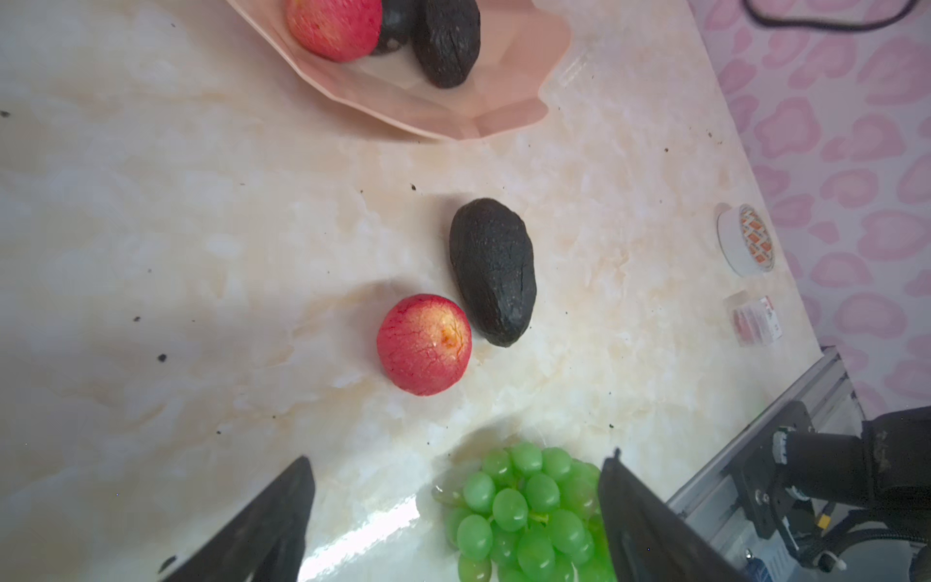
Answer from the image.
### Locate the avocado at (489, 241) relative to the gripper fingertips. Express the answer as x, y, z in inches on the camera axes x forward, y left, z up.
(4.1, -0.9, 3.1)

